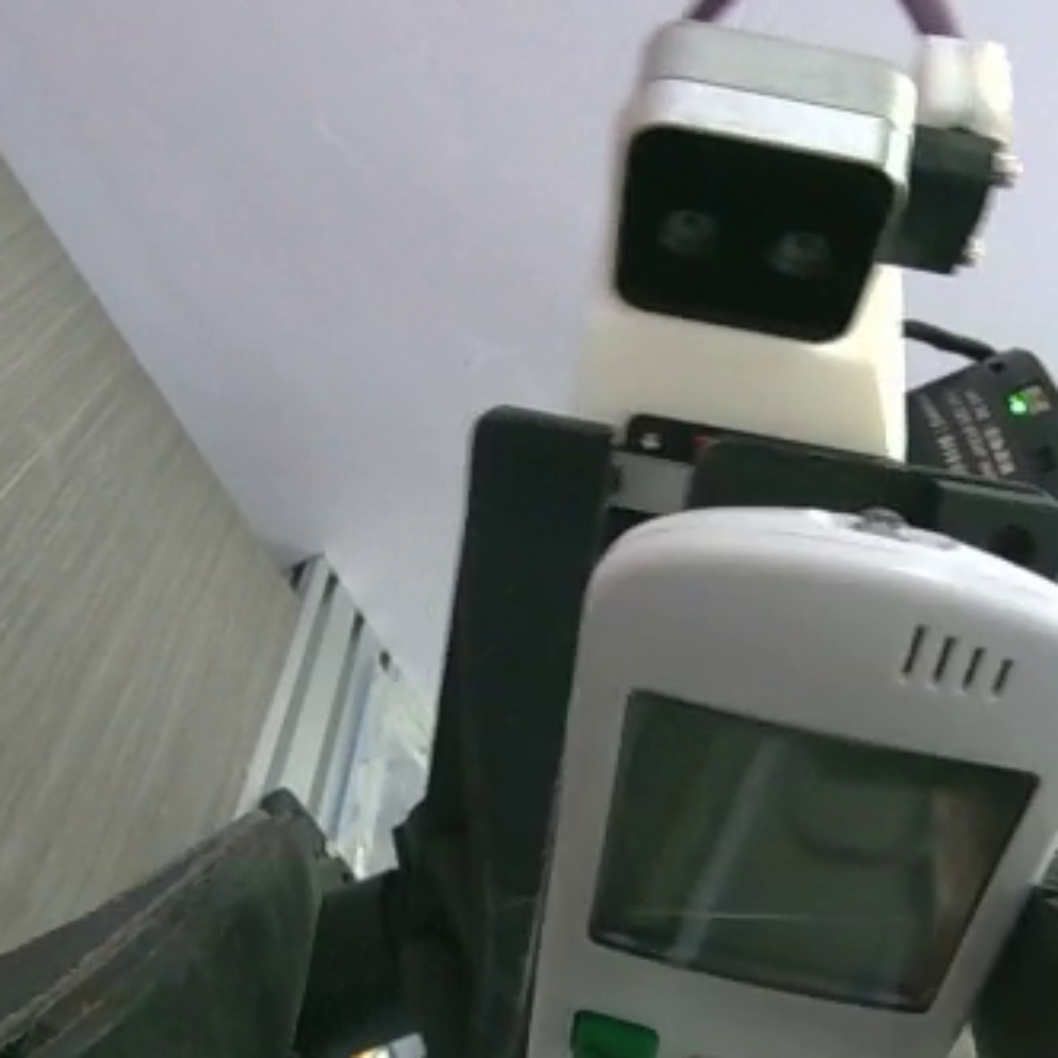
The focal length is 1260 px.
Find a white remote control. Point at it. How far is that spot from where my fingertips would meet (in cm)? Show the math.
Where the fingertips would meet: at (631, 842), depth ≈ 14.9 cm
White remote control: at (836, 728), depth ≈ 10.7 cm
Ahead = object depth - fingertip depth = 10.7 - 14.9 = -4.2 cm
Right of the fingertips ≈ 1.8 cm
Down from the fingertips ≈ -1.5 cm
Total distance = √(ahead² + right² + down²) = √((-4.2)² + 1.8² + (-1.5)²) = 4.8 cm
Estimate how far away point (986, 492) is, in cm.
19.4
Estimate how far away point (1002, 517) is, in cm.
19.2
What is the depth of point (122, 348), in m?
0.583
